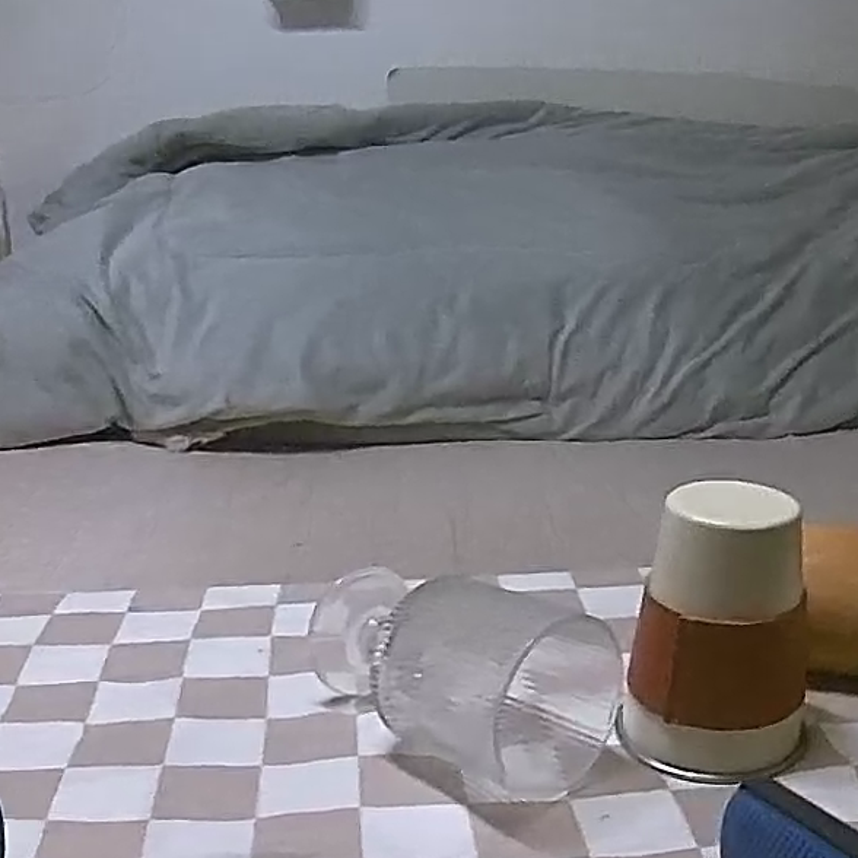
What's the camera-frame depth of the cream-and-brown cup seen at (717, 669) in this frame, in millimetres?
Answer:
399 mm from the camera.
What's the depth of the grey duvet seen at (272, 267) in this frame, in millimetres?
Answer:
1143 mm from the camera.
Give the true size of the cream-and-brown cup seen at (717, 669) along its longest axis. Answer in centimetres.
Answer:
Around 11.8 cm long.
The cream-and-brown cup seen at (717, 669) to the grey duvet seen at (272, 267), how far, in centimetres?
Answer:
It's about 84.9 cm.
